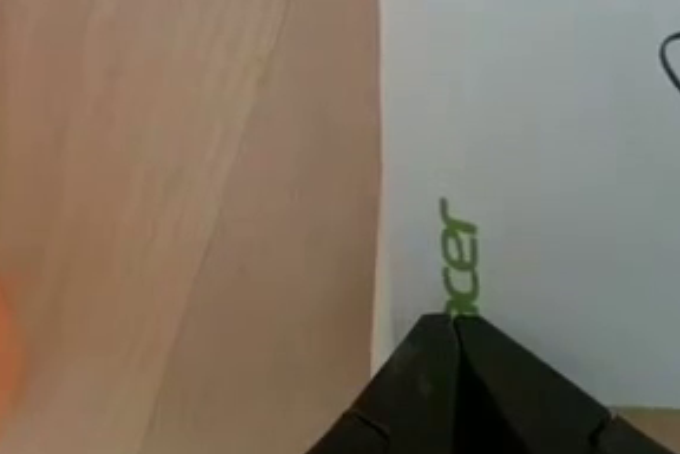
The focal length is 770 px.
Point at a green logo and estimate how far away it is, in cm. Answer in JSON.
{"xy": [459, 232], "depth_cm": 9.9}
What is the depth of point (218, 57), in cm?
11.9
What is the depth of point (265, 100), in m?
0.118
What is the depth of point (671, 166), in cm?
9.5
